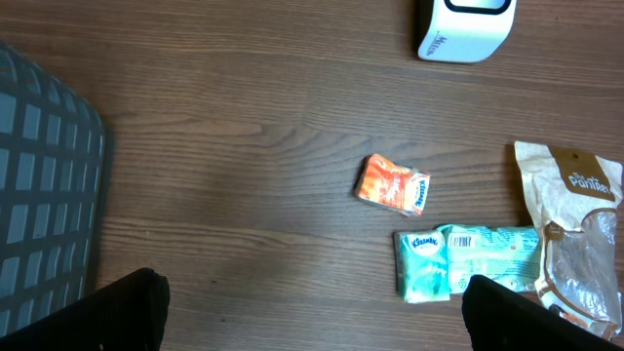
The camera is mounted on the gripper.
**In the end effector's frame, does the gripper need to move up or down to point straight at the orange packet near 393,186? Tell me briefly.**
The gripper should go down.

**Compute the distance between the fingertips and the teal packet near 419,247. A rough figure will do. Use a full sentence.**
Measured from the fingertips, the teal packet near 419,247 is 0.28 m away.

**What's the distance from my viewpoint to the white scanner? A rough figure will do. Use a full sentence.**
The distance between the lens and the white scanner is 0.33 m.

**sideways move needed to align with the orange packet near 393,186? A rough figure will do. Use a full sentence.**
Seen from the wrist camera, the orange packet near 393,186 is offset from the fingertips by 0.09 m right.

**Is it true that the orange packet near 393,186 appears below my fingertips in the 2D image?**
No.

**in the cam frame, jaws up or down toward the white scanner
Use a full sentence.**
To be aimed dead at the white scanner, I should move in my camera view up.

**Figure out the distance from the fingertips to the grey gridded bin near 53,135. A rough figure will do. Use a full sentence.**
The separation between the fingertips and the grey gridded bin measures 0.26 m.

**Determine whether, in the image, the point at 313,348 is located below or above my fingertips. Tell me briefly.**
The point at 313,348 appears below the fingertips in the image.

